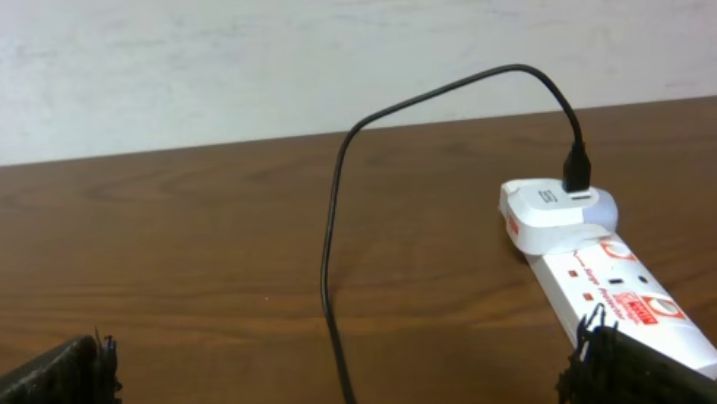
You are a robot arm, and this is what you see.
In this image, the depth of the spot at pixel (312, 161) is roughly fifty-six centimetres.
Out of the spot at pixel (214, 221) and the spot at pixel (695, 114), closest to the camera is the spot at pixel (214, 221).
With the spot at pixel (641, 287) set to zero depth, the spot at pixel (667, 135) sits at twenty-two centimetres.
Looking through the camera, the spot at pixel (556, 60) is about fifty-nine centimetres away.
The camera sees the spot at pixel (496, 15) at a depth of fifty-six centimetres.
The Euclidean distance from the spot at pixel (496, 15) to the spot at pixel (556, 60) measures ten centimetres.
